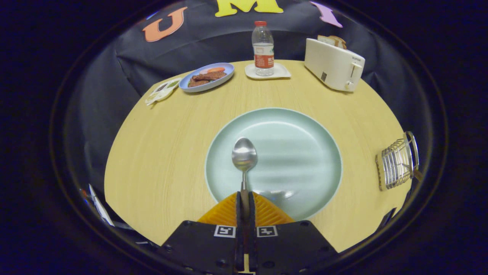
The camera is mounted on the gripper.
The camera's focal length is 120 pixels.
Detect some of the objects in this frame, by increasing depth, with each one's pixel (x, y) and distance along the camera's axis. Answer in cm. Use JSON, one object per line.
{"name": "light green plate", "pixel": [298, 168], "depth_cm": 17.3}
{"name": "cooked meat", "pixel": [212, 76], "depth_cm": 33.9}
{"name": "white square plate", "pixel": [280, 71], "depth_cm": 35.2}
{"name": "blue plate", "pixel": [229, 68], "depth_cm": 38.2}

